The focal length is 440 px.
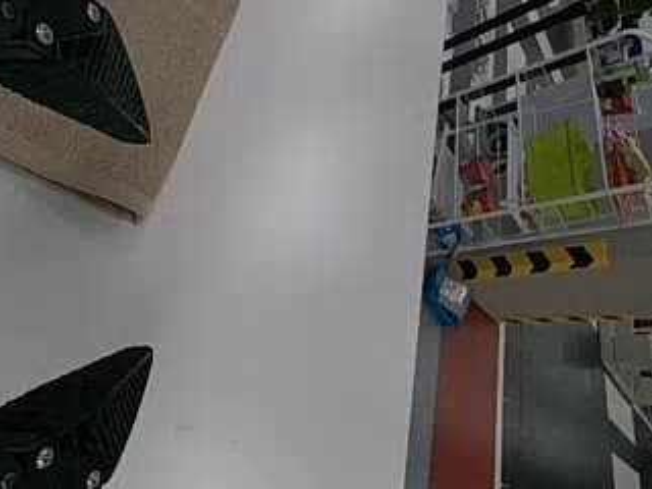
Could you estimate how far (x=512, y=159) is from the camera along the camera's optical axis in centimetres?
224.5

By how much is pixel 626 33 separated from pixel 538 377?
2807 mm

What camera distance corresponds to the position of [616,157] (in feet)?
5.070

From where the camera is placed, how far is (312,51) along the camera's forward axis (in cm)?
51.5

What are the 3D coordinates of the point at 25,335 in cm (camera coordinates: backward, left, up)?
(-25.6, 17.7, -5.3)

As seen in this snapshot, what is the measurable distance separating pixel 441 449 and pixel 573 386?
2.886 meters

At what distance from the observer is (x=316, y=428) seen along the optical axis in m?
0.429

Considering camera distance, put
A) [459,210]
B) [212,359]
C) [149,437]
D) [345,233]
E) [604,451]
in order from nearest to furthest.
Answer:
1. [149,437]
2. [212,359]
3. [345,233]
4. [459,210]
5. [604,451]

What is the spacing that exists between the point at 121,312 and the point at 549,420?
4189 mm

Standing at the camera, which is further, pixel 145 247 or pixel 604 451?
pixel 604 451

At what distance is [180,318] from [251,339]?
0.072 meters

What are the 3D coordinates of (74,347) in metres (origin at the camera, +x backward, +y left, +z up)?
(-0.276, 0.159, -0.065)

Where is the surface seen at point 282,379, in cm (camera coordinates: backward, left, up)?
(-40.4, 4.0, -12.4)

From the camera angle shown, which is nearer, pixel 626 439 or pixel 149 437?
pixel 149 437

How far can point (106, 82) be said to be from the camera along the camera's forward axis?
0.557 ft

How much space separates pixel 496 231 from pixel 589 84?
2.441ft

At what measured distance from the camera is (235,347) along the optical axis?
1.214ft

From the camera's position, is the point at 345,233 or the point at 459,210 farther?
the point at 459,210

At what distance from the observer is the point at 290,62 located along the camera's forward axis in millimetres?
482

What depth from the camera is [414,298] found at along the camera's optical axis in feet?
2.010

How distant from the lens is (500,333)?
3142 millimetres

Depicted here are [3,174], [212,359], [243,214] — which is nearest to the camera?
[3,174]

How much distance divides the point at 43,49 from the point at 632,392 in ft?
26.807
